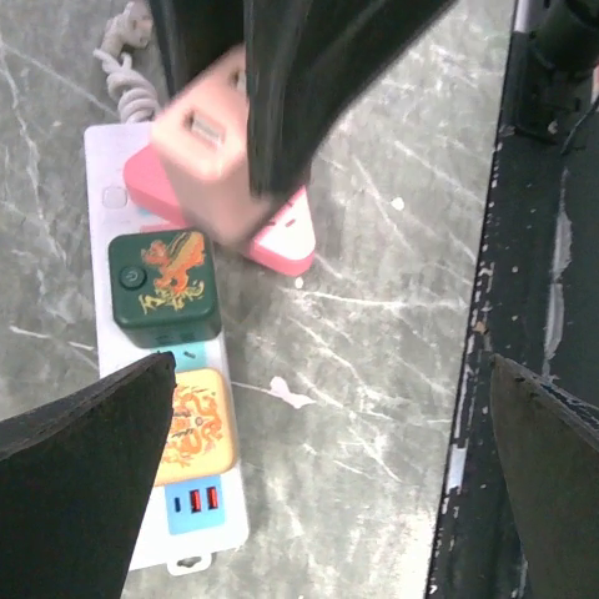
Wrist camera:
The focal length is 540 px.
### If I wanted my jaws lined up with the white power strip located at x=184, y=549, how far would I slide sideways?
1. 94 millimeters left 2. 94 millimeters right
1

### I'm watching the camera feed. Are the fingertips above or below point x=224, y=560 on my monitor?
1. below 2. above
2

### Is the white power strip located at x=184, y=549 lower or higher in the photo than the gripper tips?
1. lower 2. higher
1

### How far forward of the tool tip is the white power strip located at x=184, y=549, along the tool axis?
5 millimeters

